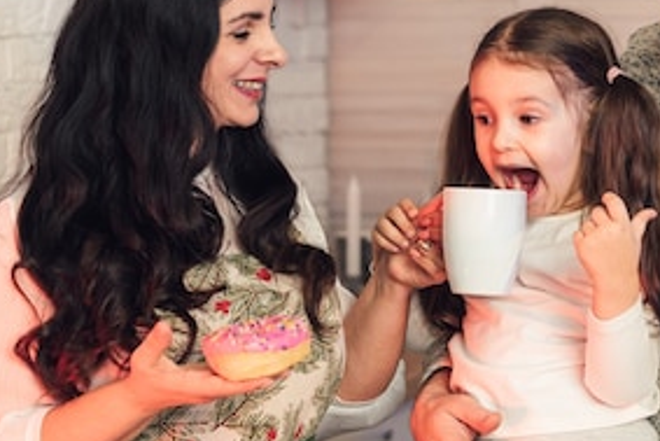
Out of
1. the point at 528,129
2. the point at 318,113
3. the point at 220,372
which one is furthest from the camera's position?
the point at 318,113

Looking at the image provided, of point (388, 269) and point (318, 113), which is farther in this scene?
point (318, 113)

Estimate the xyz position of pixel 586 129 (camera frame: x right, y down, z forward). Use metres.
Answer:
(0.30, -0.11, 2.19)

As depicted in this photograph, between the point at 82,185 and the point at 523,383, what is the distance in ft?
1.77

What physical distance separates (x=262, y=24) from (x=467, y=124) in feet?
0.98

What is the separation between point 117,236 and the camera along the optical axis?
6.79 ft

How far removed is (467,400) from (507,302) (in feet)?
0.43

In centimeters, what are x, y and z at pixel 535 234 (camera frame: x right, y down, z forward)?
(24, 2, 220)

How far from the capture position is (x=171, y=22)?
6.86ft

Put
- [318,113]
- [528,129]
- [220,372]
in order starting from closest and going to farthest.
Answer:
[220,372] < [528,129] < [318,113]

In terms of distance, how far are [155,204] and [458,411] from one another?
409 mm

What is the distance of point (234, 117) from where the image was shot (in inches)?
85.2

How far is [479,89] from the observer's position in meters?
2.19

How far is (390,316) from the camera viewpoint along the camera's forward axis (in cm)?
227

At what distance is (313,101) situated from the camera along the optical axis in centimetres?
400

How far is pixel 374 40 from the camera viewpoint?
4.00 meters

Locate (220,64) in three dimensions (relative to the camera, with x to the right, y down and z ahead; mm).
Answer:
(-124, -177, 2130)

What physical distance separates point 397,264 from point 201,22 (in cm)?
38

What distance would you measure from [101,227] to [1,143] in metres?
0.94

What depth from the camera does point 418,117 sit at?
3.98 meters

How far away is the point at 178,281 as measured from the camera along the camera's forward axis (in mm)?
2094

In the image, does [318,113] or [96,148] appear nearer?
[96,148]

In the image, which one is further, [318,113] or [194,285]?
[318,113]
